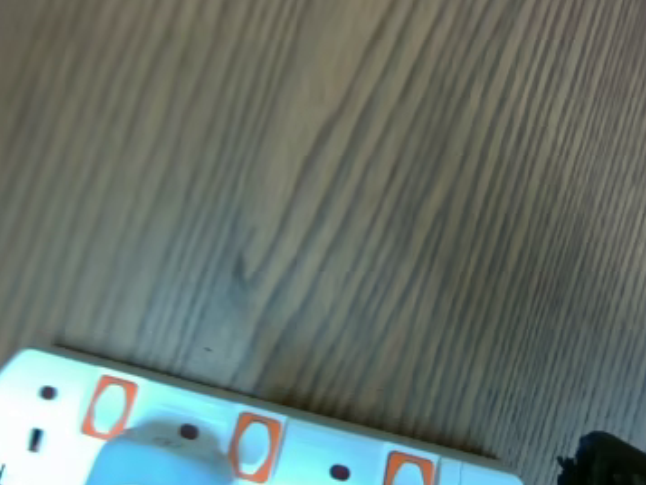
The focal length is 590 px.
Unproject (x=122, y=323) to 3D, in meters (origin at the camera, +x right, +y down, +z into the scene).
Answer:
(-0.082, 0.033, 0.235)

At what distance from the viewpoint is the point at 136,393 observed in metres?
0.209

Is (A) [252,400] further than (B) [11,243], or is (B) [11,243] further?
(B) [11,243]

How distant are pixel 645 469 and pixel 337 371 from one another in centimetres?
15.2

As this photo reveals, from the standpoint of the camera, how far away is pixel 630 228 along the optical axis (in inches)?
9.01

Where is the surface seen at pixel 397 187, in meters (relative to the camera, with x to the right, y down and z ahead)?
(0.029, -0.022, 0.235)

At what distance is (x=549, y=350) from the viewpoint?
0.225 m

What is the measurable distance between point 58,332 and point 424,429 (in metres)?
0.152

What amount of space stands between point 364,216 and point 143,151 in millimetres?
96

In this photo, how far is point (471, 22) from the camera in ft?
0.796

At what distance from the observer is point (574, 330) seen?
22.5 cm

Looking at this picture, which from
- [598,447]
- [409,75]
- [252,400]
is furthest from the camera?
[409,75]

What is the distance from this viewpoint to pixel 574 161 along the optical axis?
233 millimetres

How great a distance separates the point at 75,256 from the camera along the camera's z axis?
24.0cm

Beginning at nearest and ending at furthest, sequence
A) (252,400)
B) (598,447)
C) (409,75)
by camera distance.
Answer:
(598,447)
(252,400)
(409,75)

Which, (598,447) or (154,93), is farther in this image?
(154,93)

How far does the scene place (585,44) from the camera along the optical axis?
0.238 metres

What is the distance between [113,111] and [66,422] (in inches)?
5.04

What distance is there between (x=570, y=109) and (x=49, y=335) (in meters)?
0.229

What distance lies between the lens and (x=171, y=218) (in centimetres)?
23.9

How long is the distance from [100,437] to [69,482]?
2.0 centimetres

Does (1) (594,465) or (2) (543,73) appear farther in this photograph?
(2) (543,73)

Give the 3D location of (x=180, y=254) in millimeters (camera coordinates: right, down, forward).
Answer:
(-59, 5, 237)
